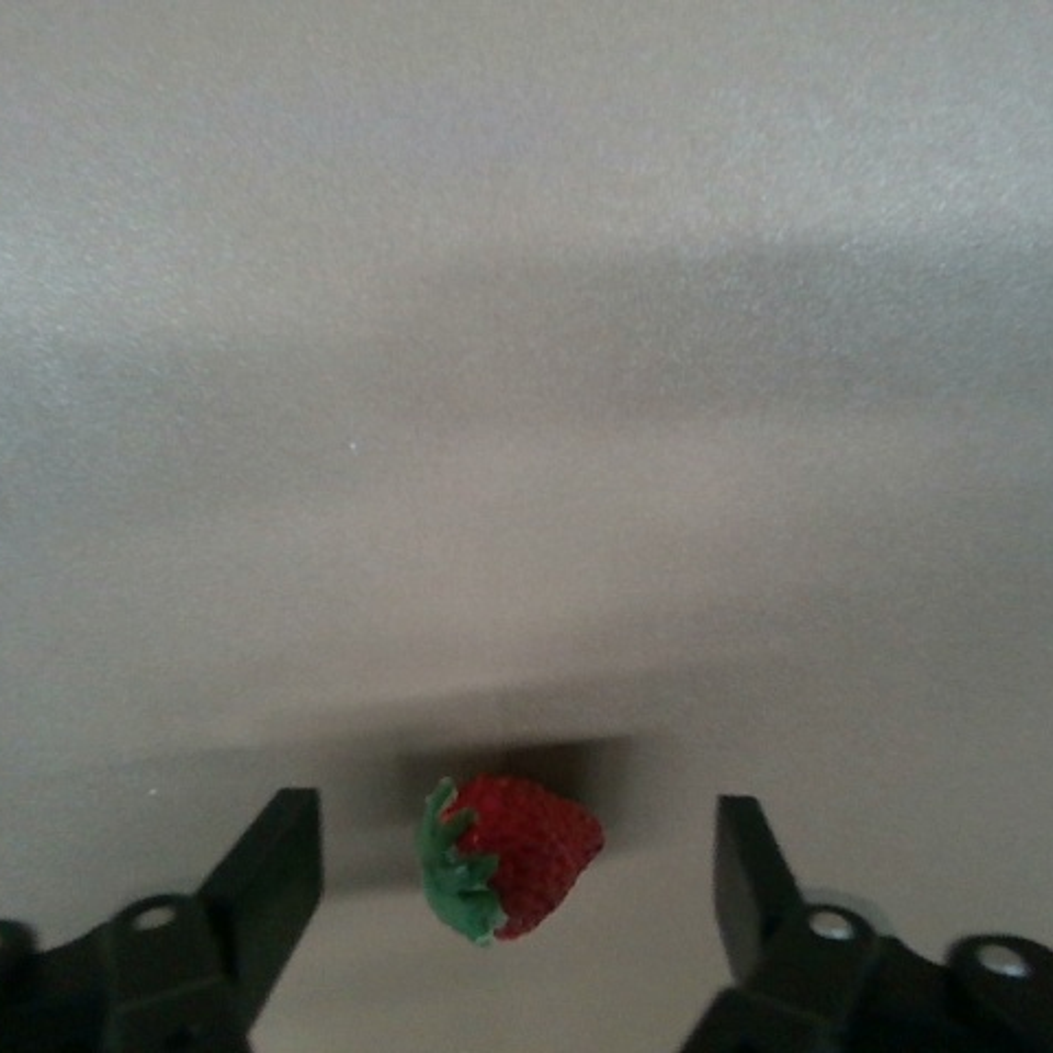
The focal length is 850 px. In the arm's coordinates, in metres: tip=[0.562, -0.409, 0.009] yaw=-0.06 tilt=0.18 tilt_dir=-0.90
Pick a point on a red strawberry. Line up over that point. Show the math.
Red strawberry: pixel (507, 845)
Going straight down, the gripper lands at: (517, 857)
Gap right in the image ≈ -0.002 m
Gap up in the image ≈ 0.009 m
Image right, in the arm's axes = (cos(yaw), sin(yaw)) = (cos(-0.06), sin(-0.06)) = (0.998, -0.060)
Image up, in the arm's axes = (-sin(yaw), cos(yaw)) = (0.060, 0.998)
Move = gap right · image right + gap up · image up = -0.002 · (0.998, -0.060) + 0.009 · (0.060, 0.998) = (-0.001, 0.009) m
Target = tip + move = (0.562, -0.409) + (-0.001, 0.009) = (0.561, -0.400) m
Length of the move = √((-0.001)² + 0.009²) = 0.009 m
Lined up already (within 0.02 m)? 0.009 < 0.02, so yes
